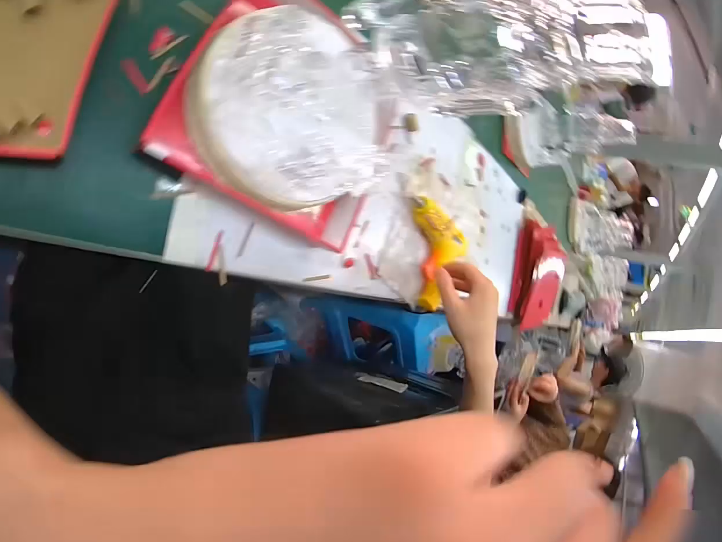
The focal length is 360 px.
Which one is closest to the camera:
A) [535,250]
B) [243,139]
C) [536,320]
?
[243,139]

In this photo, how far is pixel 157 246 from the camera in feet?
0.913

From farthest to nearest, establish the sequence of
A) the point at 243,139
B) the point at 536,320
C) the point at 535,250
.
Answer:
the point at 536,320 > the point at 535,250 > the point at 243,139

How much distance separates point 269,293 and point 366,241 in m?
0.761

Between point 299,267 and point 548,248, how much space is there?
81.7cm

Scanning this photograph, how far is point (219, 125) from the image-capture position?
26.0 cm

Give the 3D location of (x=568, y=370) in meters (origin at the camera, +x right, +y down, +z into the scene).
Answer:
(1.403, 0.634, 2.008)

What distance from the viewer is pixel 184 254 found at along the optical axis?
294 mm

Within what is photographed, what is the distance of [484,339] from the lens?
42.2 centimetres

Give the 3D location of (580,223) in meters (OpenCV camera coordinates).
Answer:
(1.060, -0.222, 1.455)

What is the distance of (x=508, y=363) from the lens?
3.807ft

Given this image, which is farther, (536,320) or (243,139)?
(536,320)

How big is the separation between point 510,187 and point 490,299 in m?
0.495

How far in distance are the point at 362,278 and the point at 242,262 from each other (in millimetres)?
178

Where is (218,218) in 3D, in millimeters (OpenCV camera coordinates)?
(-132, -50, 311)

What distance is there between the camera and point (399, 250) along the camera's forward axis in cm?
51.1

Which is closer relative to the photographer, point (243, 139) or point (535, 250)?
point (243, 139)

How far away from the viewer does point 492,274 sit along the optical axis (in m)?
0.786

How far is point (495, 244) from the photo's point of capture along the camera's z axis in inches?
30.58

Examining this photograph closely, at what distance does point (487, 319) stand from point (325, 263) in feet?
0.712

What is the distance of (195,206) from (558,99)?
2.936 feet

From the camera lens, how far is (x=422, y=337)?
3.652ft
